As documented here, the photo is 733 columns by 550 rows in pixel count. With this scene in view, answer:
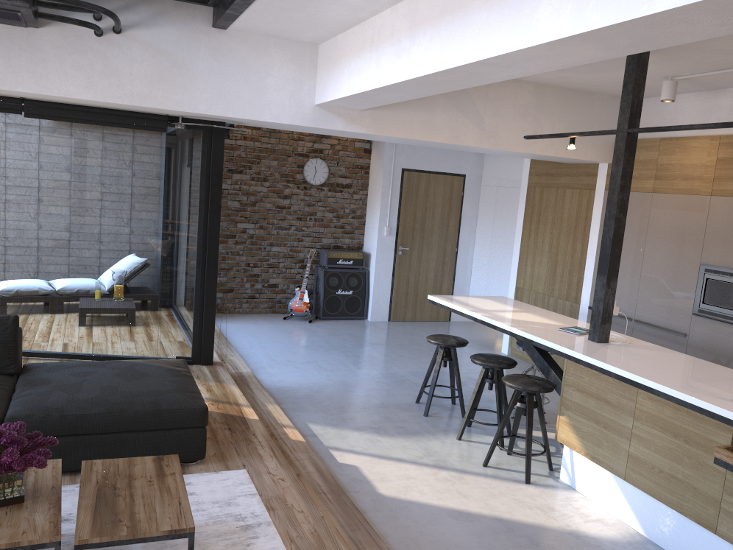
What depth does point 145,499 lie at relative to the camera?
251 cm

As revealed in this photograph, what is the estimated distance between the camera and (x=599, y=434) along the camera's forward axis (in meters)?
3.92

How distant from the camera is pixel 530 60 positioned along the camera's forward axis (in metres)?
2.84

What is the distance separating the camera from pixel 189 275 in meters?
5.50

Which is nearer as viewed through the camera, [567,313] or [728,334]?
[728,334]

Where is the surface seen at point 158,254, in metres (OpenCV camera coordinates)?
(-1.74, -0.17, 5.45)

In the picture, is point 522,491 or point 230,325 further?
point 230,325

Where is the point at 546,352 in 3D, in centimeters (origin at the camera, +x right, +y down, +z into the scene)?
(140, 60, 507)

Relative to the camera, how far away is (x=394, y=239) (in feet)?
29.5

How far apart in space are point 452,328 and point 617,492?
17.1 ft

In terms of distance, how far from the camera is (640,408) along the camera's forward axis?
3.64 meters

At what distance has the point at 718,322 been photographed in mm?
5180

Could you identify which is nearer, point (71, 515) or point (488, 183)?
point (71, 515)

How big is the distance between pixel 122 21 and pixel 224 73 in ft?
2.46

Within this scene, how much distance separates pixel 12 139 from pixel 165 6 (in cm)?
175

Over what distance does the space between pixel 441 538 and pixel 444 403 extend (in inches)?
91.3

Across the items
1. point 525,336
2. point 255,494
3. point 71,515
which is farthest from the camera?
point 525,336

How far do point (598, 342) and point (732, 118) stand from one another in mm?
2362

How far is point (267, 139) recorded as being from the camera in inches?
338

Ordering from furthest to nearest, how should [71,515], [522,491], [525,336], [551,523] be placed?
[525,336] > [522,491] > [551,523] > [71,515]

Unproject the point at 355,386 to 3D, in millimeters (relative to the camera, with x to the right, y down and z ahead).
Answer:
(-99, 1030, 6033)

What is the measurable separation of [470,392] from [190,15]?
3.99 m

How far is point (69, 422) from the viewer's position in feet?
11.0
